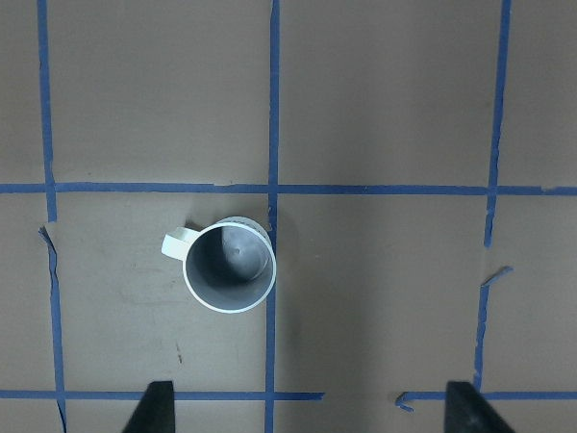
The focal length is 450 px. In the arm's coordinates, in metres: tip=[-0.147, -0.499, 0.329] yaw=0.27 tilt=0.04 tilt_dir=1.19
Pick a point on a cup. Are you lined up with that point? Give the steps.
Cup: at (227, 259)
Where the gripper would land: (278, 260)
Gap right in the image ~ -0.056 m
Gap up in the image ~ 0.003 m
Image right, in the arm's axes = (cos(yaw), sin(yaw)) = (cos(0.27), sin(0.27)) = (0.964, 0.267)
Image up, in the arm's axes = (-sin(yaw), cos(yaw)) = (-0.267, 0.964)
Move = gap right * image right + gap up * image up = -0.056 * (0.964, 0.267) + 0.003 * (-0.267, 0.964) = (-0.055, -0.012) m
New position = tip + move = (-0.147, -0.499) + (-0.055, -0.012) = (-0.202, -0.511) m
Length of the move = sqrt((-0.055)**2 + (-0.012)**2) = 0.056 m
Lined up (within 0.02 m)? 0.056 >= 0.02, so no
